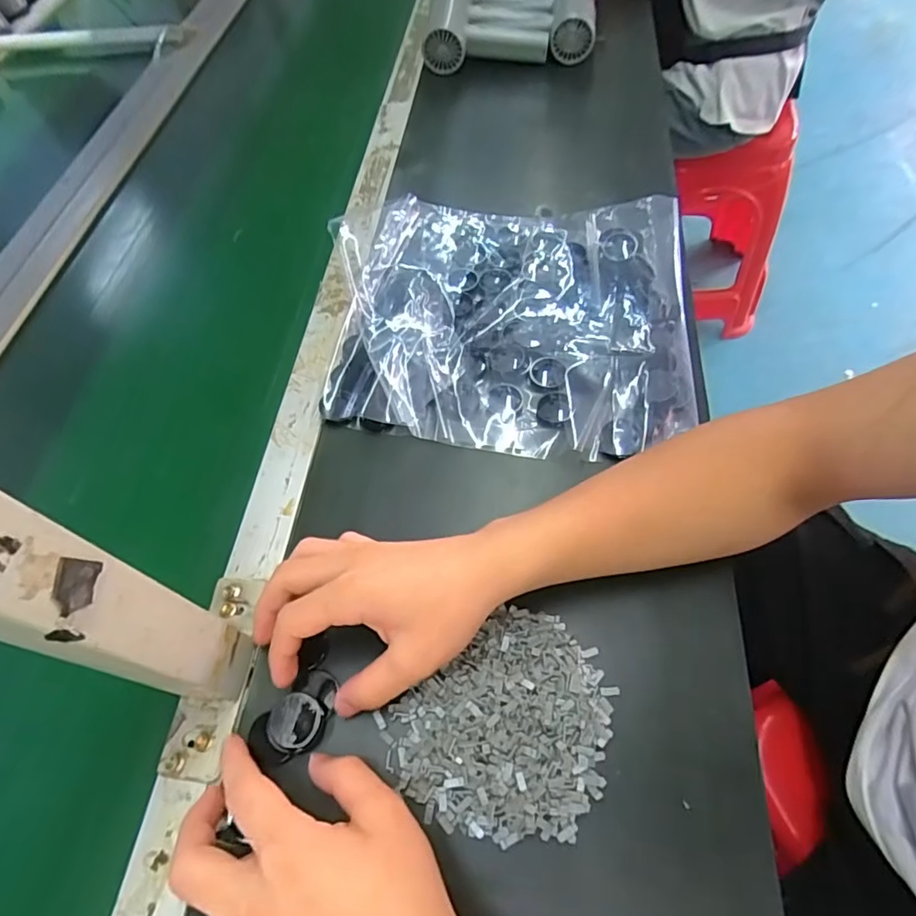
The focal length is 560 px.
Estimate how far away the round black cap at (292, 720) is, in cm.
34.3
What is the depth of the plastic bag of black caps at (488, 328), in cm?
49.6
